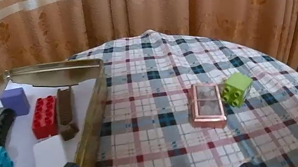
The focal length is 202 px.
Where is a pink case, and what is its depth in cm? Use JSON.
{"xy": [206, 106], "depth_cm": 25.2}
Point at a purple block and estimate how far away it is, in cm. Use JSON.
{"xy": [14, 96], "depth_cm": 23.3}
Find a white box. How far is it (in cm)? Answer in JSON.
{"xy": [50, 158], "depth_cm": 17.7}
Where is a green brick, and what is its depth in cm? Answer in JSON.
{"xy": [236, 89], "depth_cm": 25.7}
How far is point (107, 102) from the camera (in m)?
0.293
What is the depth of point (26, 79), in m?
0.297
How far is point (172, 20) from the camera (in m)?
0.570
